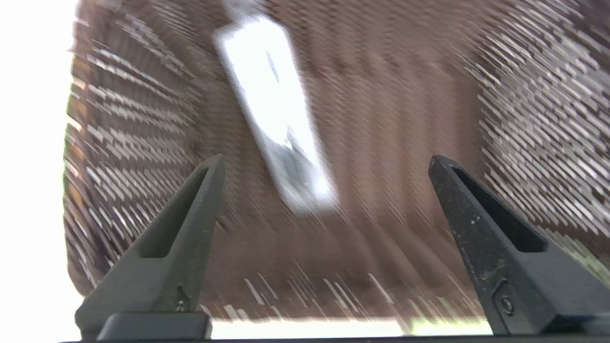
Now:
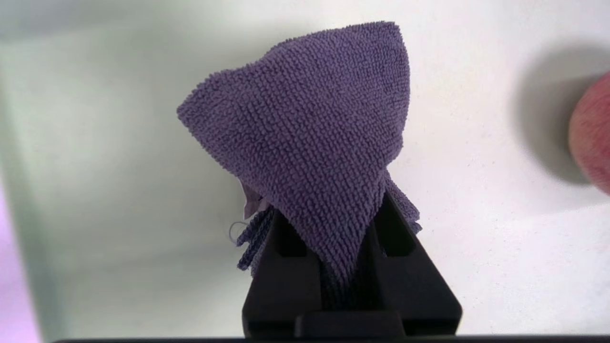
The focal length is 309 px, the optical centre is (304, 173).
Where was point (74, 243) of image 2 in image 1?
out of view
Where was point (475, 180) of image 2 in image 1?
out of view
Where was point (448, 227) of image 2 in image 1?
out of view
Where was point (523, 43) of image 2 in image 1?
out of view
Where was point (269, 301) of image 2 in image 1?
on the gripper
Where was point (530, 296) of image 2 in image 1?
out of view
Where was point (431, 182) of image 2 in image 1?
out of view
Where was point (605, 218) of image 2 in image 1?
out of view
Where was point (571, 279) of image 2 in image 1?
out of view
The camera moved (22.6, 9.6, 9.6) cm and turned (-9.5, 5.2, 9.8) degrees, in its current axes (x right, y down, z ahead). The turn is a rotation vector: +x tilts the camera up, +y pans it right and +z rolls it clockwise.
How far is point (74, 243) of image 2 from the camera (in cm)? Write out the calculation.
In image 1: out of view, so can't triangulate
Depth ~ 17.3 cm
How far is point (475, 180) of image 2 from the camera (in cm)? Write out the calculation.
In image 1: out of view, so can't triangulate
Depth ~ 17.3 cm
